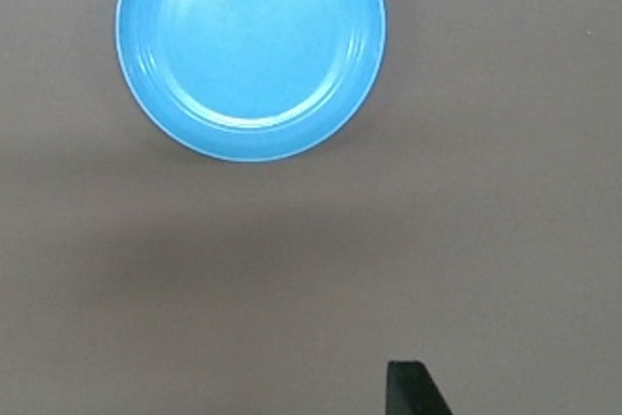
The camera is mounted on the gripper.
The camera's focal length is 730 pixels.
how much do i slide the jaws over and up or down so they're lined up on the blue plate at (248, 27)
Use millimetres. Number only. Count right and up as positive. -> 31, 84
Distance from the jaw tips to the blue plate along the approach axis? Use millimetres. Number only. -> 395
